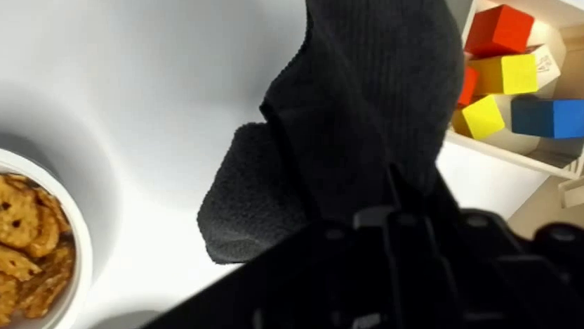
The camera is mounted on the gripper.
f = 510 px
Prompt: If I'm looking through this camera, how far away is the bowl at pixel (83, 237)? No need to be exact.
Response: Maybe 35 centimeters.

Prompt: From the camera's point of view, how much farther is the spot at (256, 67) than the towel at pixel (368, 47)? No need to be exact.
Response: Approximately 27 centimeters.

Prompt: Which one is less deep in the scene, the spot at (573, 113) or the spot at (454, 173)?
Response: It's the spot at (573, 113).

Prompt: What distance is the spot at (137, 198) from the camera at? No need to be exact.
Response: 42 centimeters.

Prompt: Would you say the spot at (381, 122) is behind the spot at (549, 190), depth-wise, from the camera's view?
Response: no

